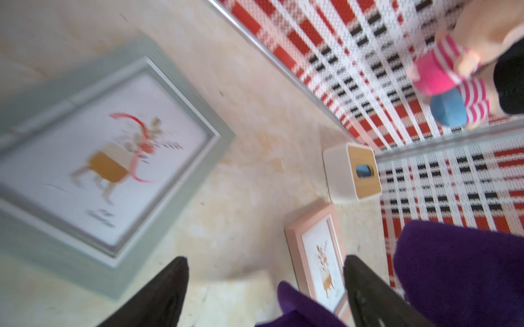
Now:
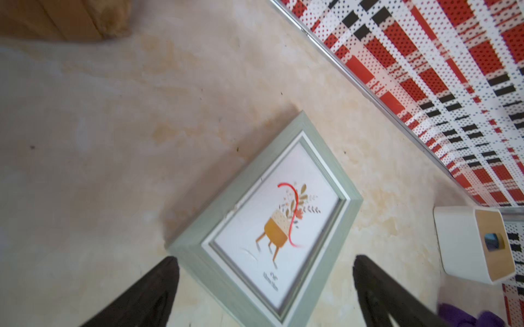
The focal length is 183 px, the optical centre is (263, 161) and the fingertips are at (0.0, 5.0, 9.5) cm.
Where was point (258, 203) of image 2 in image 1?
[73, 132]
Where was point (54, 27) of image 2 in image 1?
out of view
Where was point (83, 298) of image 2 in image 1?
out of view
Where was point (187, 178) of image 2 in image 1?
out of view
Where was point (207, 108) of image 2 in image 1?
out of view
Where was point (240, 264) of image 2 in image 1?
[39, 202]
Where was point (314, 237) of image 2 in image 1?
[171, 172]
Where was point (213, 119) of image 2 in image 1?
out of view
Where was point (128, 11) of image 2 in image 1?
out of view
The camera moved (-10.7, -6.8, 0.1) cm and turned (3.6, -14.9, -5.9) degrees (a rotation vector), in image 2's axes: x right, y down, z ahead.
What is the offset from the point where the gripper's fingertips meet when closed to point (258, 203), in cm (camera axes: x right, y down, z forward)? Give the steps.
Same point in image 1: (73, 132)
Lens distortion: small
Corrected for the turn = (73, 132) rotated by (-3.6, 14.9, 5.9) degrees = (156, 135)
Parallax in x = 156 - 258 = -102 px
Pixels from centre = 156 - 263 = -107 px
Depth = (focal length * move right - pixels from centre * move ahead) / parallax = (183 * (-10.7) - (-107) * 0.1) / (-102) = (-1958.1 - (-10.7)) / (-102) = -1947.4 / (-102) = 19.1 cm
Right of the camera ≈ -0.5 cm
Down from the camera ≈ 4.1 cm
From the fingertips = (right, down, depth) - fingertips = (-0.5, 4.1, 19.1) - (0.0, 5.0, 9.5) = (-0.5, -0.9, 9.6) cm
Would closing now pinch that exact spot? no
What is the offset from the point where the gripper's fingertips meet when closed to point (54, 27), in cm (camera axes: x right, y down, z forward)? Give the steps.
Same point in image 1: out of view, so can't triangulate
Depth ≈ 13.0 cm
Right of the camera ≈ -14.9 cm
Down from the camera ≈ -9.0 cm
From the fingertips = (right, down, depth) - fingertips = (-14.9, -9.0, 13.0) - (0.0, 5.0, 9.5) = (-14.9, -14.0, 3.5) cm
Would closing now pinch that exact spot? no
